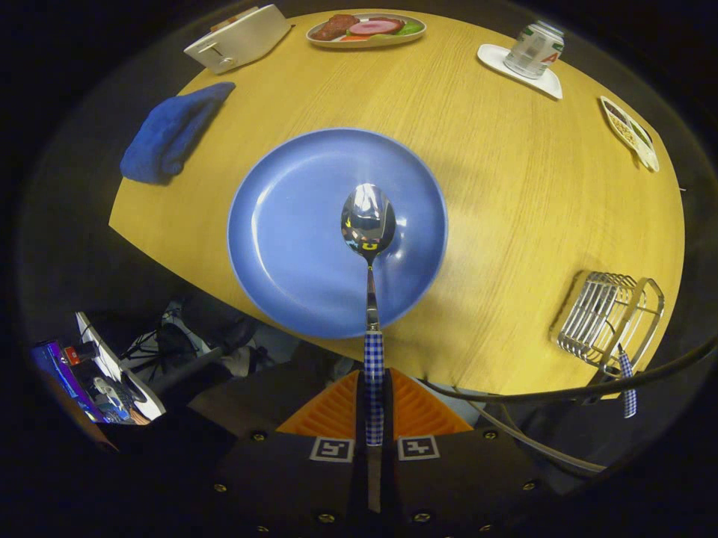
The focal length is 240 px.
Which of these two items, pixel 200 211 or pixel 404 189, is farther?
pixel 200 211

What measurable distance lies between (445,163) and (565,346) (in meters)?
0.246

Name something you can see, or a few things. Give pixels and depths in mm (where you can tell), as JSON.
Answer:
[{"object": "round blue plate", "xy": [288, 246], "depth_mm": 235}, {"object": "silver wire cutlery holder", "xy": [602, 317]}]

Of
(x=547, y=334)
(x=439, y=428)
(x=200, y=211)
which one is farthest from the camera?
(x=200, y=211)

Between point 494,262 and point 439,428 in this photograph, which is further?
point 494,262

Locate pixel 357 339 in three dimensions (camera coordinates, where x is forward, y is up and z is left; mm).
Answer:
(240, -82, 3)

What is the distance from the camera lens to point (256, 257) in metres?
0.237

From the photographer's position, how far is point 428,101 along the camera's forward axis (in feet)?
0.686

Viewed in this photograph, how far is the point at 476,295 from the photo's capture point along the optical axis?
0.216 m

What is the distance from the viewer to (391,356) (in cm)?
23.6

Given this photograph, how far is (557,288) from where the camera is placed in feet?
0.649

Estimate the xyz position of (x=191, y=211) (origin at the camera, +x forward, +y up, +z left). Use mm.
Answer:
(264, 91, 226)

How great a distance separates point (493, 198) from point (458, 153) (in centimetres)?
6.4

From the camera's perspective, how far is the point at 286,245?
0.235 meters

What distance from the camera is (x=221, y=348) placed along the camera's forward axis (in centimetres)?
64.6

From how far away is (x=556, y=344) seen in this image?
18.4 centimetres

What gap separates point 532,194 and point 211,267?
37.2 cm

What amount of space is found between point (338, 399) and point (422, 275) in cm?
13.4
